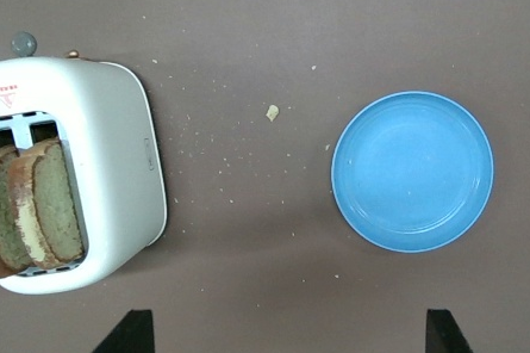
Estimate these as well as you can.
offset fingertips→the white toaster, gripper frame, all three axes
(in cm) Count left and down and forward as positive.

+19.2, -3.0, +29.1

From the tips of the fingers, how far is it to the blue plate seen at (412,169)? (in cm)

43.5

